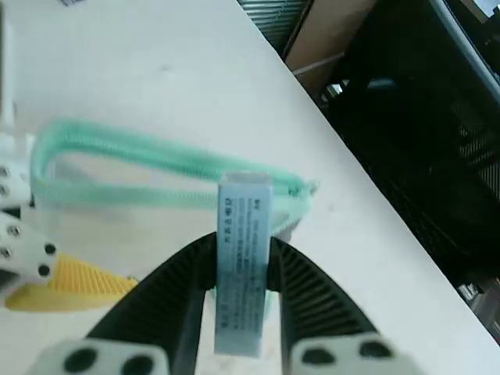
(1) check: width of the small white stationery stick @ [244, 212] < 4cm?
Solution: yes
